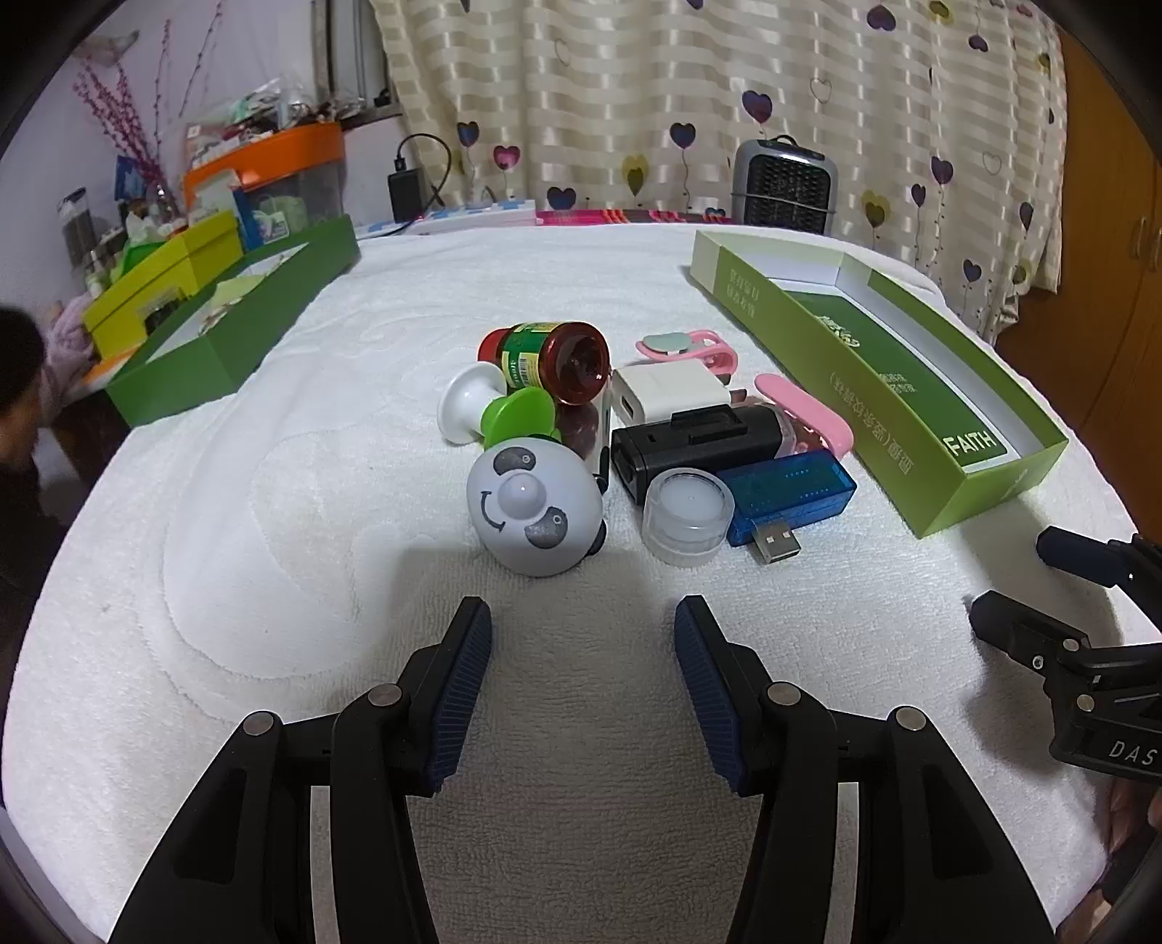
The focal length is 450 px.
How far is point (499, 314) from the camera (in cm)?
25.0
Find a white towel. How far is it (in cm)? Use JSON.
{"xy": [236, 565], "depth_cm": 13.0}
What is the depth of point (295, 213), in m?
0.506
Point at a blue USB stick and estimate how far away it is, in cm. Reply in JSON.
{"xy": [797, 489], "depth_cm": 13.7}
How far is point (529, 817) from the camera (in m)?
0.084
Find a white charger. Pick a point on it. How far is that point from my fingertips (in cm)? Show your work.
Where the fingertips would meet: pixel (578, 609), depth ≈ 13.1 cm
White charger: pixel (655, 391), depth ≈ 16.4 cm
Ahead = object depth − fingertip depth = 16.4 − 13.1 = 3.3 cm
Right of the fingertips ≈ 2.9 cm
Down from the fingertips ≈ -7.3 cm
Total distance = √(ahead² + right² + down²) = √(3.3² + 2.9² + (-7.3)²) = 8.5 cm
